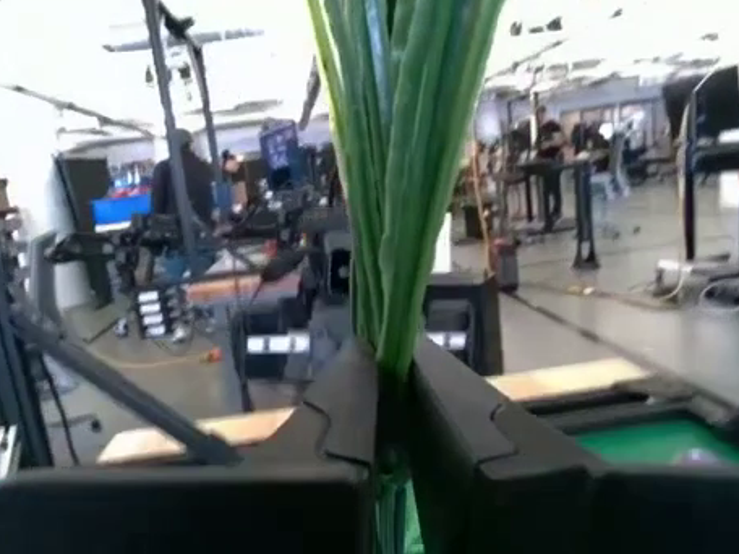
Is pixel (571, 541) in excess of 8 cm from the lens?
no

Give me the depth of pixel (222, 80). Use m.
around 4.242 m

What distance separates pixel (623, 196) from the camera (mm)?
around 4988 mm

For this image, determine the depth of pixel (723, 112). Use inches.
around 128.7 in

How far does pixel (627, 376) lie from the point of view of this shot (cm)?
around 71.1 cm

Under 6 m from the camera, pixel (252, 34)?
yes

